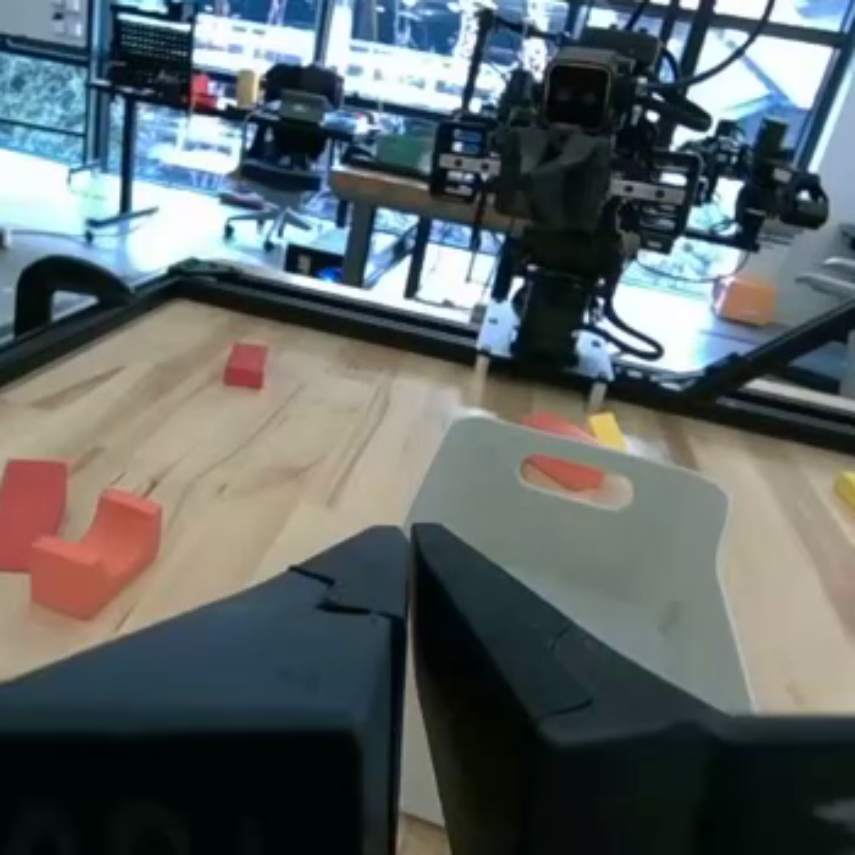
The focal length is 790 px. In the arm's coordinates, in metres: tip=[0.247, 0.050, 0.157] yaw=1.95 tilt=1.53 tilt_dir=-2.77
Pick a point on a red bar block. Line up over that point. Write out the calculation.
Red bar block: pixel (84, 572)
Going straight down, the gripper lands: below the image
Error right in the image ≈ -0.093 m
Error up in the image ≈ 0.193 m
Image right, in the arm's axes = (cos(yaw), sin(yaw)) = (cos(1.95), sin(1.95)) = (-0.370, 0.929)
Image up, in the arm's axes = (-sin(yaw), cos(yaw)) = (-0.929, -0.370)
Move = error right × image right + error up × image up = -0.093 × (-0.370, 0.929) + 0.193 × (-0.929, -0.370) = (-0.145, -0.158) m
Target = tip + move = (0.247, 0.050) + (-0.145, -0.158) = (0.102, -0.108) m
Length of the move = √((-0.145)² + (-0.158)²) = 0.214 m
Lined up already (within 0.02 m)? 0.214 ≥ 0.02, so no
